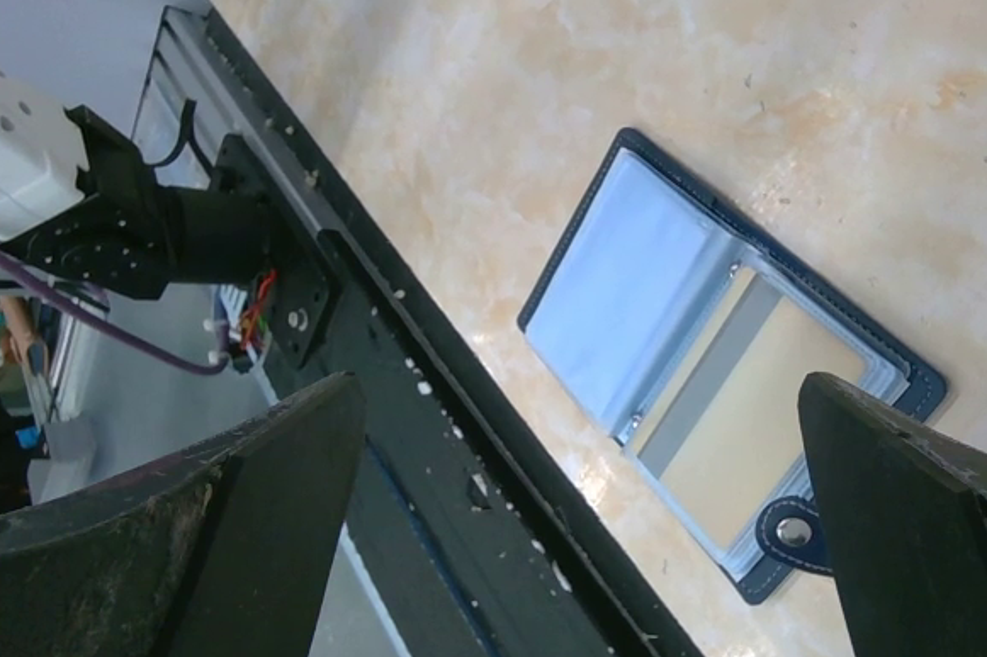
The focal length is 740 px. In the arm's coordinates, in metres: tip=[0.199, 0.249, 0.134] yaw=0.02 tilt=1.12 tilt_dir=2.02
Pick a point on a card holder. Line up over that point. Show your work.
Card holder: pixel (627, 299)
Where the gripper would land: (829, 376)
Gap right in the picture ≈ -0.077 m
Gap up in the picture ≈ 0.029 m
Picture right, in the arm's axes = (cos(yaw), sin(yaw)) = (cos(0.02), sin(0.02)) = (1.000, 0.020)
Picture up, in the arm's axes = (-sin(yaw), cos(yaw)) = (-0.020, 1.000)
Move = gap right × picture right + gap up × picture up = -0.077 × (1.000, 0.020) + 0.029 × (-0.020, 1.000) = (-0.078, 0.027) m
Goal = tip + move = (0.199, 0.249) + (-0.078, 0.027) = (0.121, 0.276) m
Length of the move = √((-0.078)² + 0.027²) = 0.083 m
Lined up before moving (within 0.02 m)? 0.083 ≥ 0.02, so no
